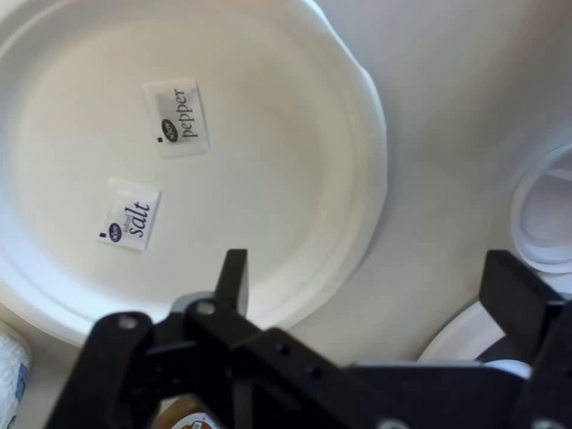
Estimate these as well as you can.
Work out how far the pepper packet located at (177, 117) is from the camera's viewpoint.
22.4 cm.

Say whether pixel (546, 25) is located less than 10 cm from the camera that shot this.
No.

Camera distance of pixel (106, 152)?
22.6 cm.

I'd like the distance from the camera to the salt packet located at (133, 219).
24.3 cm.

does the camera sit more than 60 cm from the white plate located at (267, 179)
No.

